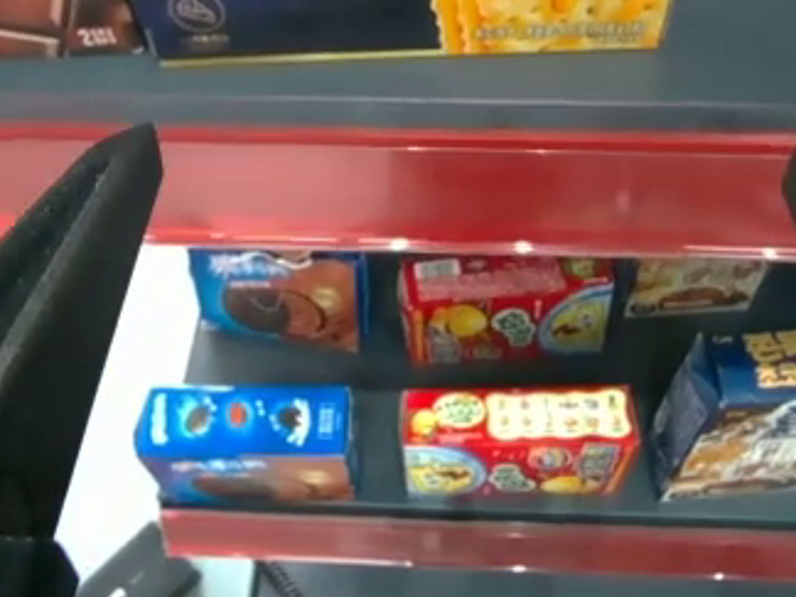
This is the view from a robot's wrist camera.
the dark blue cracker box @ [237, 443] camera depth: 50.8 cm.
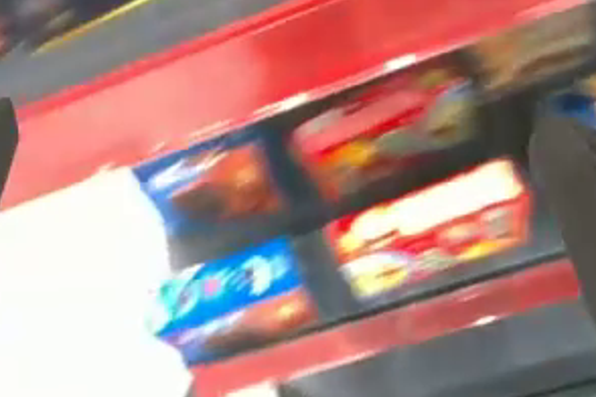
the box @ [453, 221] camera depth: 50.1 cm.
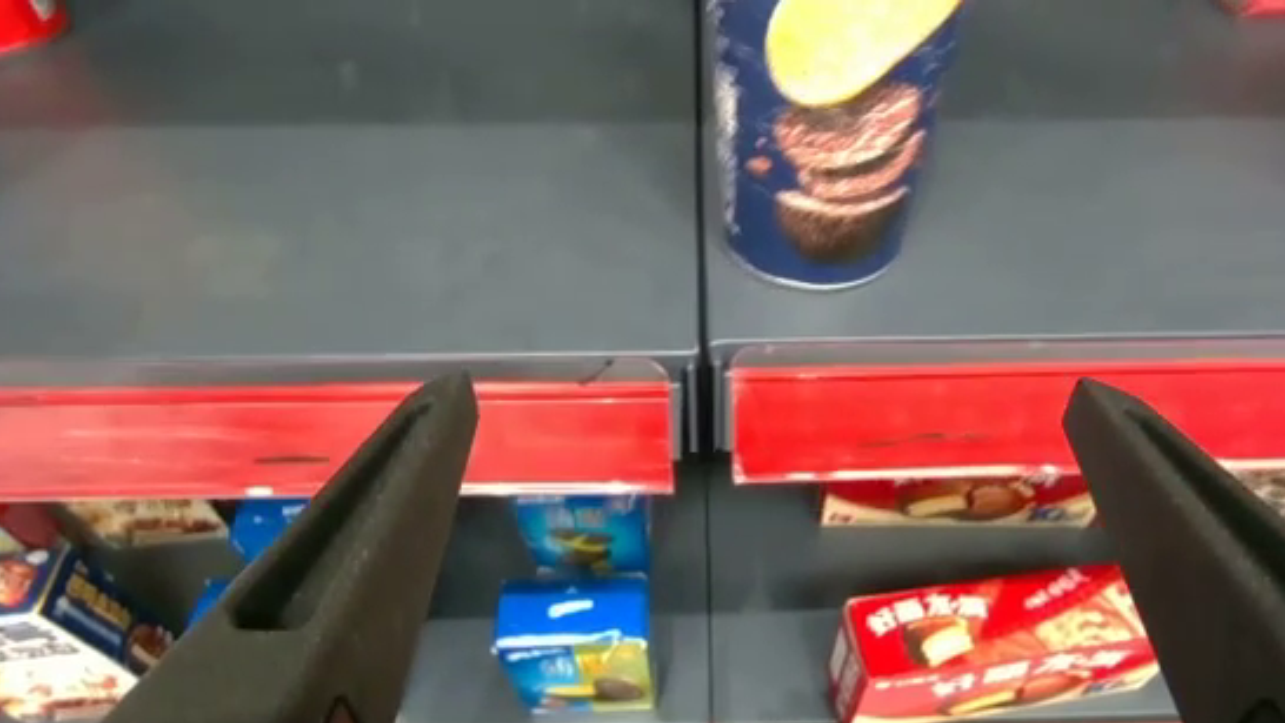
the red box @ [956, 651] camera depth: 50.9 cm.
